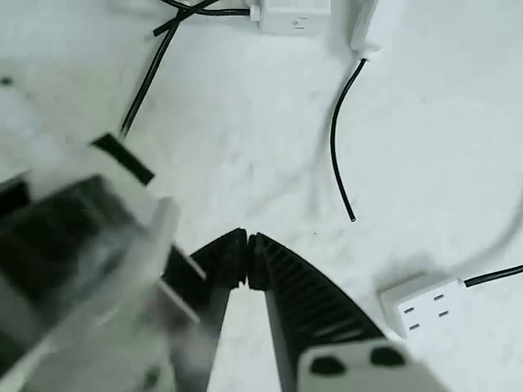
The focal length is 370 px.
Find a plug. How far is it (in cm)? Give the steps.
Pixel: (420, 305)
Endpoints: (386, 317), (461, 291)
Span in the image = √((461 - 386)² + (317 - 291)²) = 79 px
Actual span ≈ 5.7 cm
Depth = focal length · actual span / span in the image = 370 · 5.7 / 79 = 26.7 cm
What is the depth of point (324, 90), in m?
0.278
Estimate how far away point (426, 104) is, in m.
0.280
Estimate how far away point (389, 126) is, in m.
0.276
